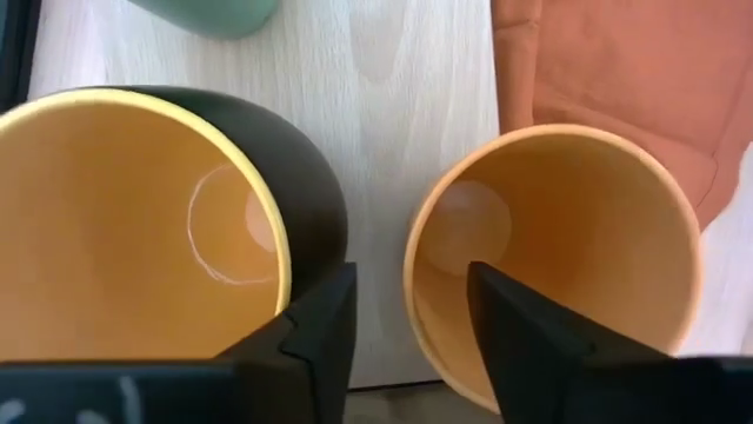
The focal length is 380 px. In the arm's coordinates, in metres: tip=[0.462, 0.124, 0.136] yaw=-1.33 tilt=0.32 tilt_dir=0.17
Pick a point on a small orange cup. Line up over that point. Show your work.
Small orange cup: at (553, 254)
Where the gripper would land: (394, 245)
Gap right in the image ≈ 0.063 m
Gap up in the image ≈ 0.001 m
Image right, in the arm's axes = (cos(yaw), sin(yaw)) = (cos(-1.33), sin(-1.33)) = (0.238, -0.971)
Image up, in the arm's axes = (-sin(yaw), cos(yaw)) = (0.971, 0.238)
Move = gap right × image right + gap up × image up = 0.063 × (0.238, -0.971) + 0.001 × (0.971, 0.238) = (0.016, -0.061) m
Target = tip + move = (0.462, 0.124) + (0.016, -0.061) = (0.478, 0.063) m
Length of the move = √(0.016² + (-0.061)²) = 0.063 m
Lined up to begin with (within 0.02 m)? 0.063 ≥ 0.02, so no
